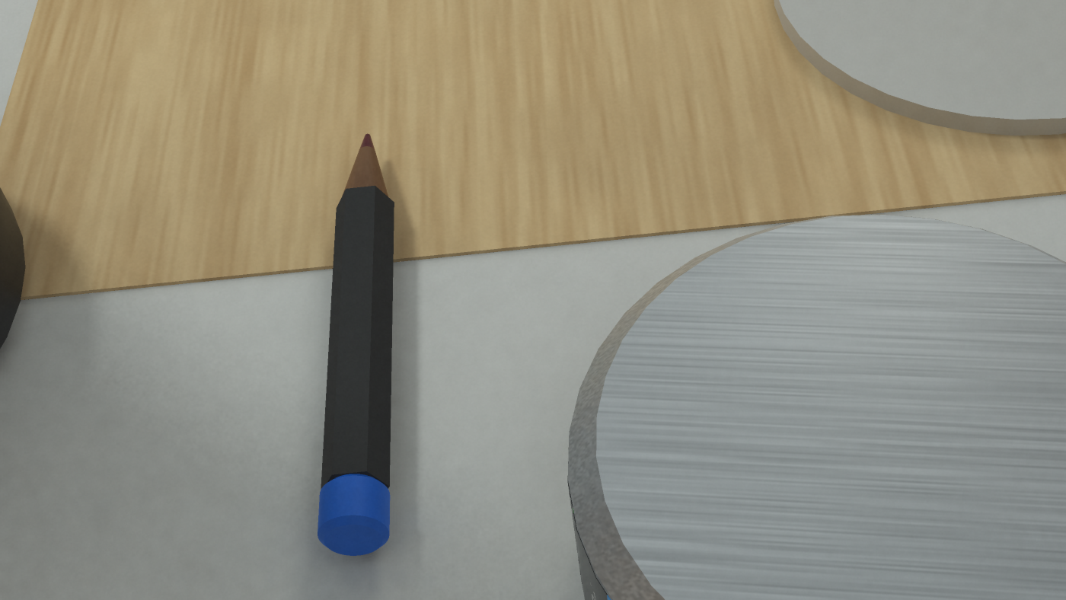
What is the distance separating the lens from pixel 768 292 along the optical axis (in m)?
0.20

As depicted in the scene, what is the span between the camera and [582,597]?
0.21m

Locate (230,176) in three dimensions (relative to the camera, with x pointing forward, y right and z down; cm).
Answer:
(27.5, -5.9, -2.4)

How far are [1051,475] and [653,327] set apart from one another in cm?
5.5

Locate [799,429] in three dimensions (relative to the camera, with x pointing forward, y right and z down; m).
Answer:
(0.182, 0.035, 0.017)

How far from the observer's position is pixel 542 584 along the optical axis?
8.29 inches

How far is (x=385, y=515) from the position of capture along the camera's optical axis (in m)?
0.21

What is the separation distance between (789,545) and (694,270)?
4.7cm

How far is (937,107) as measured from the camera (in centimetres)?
26.3

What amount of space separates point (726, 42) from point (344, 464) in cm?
12.6

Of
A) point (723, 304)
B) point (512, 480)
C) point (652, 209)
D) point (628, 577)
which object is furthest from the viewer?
point (652, 209)

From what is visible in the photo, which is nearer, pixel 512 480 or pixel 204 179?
pixel 512 480

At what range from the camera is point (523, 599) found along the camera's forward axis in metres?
0.21

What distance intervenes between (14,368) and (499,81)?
0.357 feet

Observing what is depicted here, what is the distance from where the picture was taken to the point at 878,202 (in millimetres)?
254

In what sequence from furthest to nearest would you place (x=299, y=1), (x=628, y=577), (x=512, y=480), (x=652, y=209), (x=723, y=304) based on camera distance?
(x=299, y=1), (x=652, y=209), (x=512, y=480), (x=723, y=304), (x=628, y=577)

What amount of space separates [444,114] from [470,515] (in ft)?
0.31

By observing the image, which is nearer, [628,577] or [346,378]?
[628,577]

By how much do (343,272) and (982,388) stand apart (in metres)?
0.11

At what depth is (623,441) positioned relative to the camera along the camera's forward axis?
18.4 cm

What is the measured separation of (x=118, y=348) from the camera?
0.819ft

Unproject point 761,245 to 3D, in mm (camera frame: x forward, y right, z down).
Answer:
(204, 33, -8)

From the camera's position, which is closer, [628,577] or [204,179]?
[628,577]
